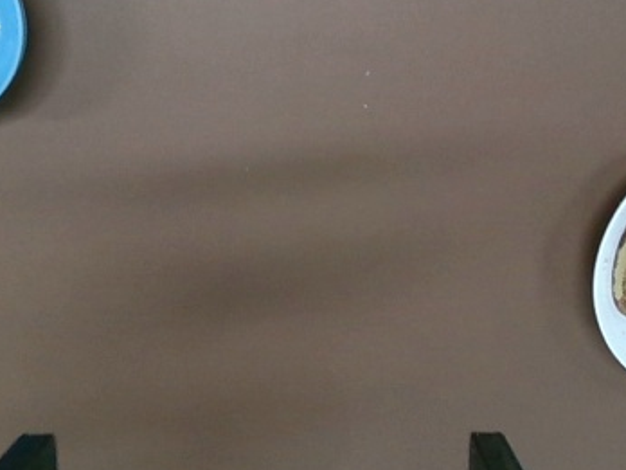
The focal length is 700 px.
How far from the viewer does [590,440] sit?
0.62 meters

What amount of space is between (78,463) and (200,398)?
119 millimetres

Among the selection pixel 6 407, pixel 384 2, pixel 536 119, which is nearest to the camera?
pixel 384 2

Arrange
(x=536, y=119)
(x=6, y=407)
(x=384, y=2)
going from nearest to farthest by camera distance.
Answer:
(x=384, y=2) < (x=536, y=119) < (x=6, y=407)

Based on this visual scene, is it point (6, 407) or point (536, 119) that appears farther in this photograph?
point (6, 407)

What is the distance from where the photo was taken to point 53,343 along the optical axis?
0.56 m

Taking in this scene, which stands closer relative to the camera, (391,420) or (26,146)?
(26,146)

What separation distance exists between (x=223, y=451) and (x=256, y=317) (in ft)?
0.41

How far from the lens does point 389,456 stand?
2.010 feet

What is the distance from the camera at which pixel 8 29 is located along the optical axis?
47.4cm

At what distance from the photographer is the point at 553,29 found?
514 millimetres

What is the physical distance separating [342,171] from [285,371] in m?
0.17

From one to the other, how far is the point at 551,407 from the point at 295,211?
28.2cm

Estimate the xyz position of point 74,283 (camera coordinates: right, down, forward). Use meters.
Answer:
(-0.187, 0.038, 0.549)

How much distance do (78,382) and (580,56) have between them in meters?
0.47

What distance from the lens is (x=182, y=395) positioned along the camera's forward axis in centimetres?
58.3

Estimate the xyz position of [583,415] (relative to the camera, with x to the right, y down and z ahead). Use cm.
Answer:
(23.4, 15.5, 61.3)

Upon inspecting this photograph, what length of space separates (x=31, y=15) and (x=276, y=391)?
1.144ft

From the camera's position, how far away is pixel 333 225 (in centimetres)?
54.9

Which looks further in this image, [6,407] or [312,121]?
[6,407]

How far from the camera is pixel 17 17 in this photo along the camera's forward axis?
44.4 centimetres

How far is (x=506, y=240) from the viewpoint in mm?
562

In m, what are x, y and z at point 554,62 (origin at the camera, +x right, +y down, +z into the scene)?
(0.184, -0.132, 0.522)
